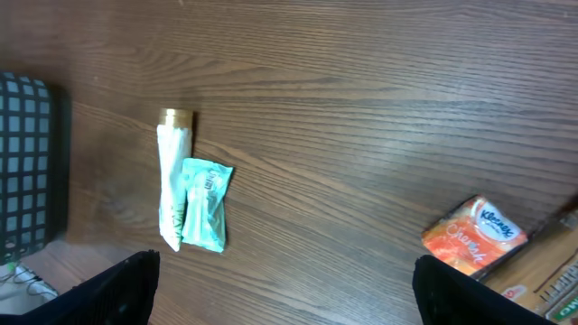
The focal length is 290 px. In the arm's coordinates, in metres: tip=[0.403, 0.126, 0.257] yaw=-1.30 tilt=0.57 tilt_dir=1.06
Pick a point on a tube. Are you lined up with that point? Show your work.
Tube: at (172, 184)
Spot straight below the gripper: (383, 184)
Gap right in the image ≈ -0.289 m
Gap up in the image ≈ -0.012 m
Image right, in the arm's axes = (cos(yaw), sin(yaw)) = (cos(-1.30), sin(-1.30)) = (0.267, -0.964)
Image up, in the arm's axes = (-sin(yaw), cos(yaw)) = (0.964, 0.267)
Move = gap right · image right + gap up · image up = -0.289 · (0.267, -0.964) + (-0.012) · (0.964, 0.267) = (-0.089, 0.275) m
Goal = tip + move = (0.403, 0.126) + (-0.089, 0.275) = (0.314, 0.401) m
Distance to move = √((-0.089)² + 0.275²) = 0.289 m
Lined up (within 0.02 m)? 0.289 ≥ 0.02, so no
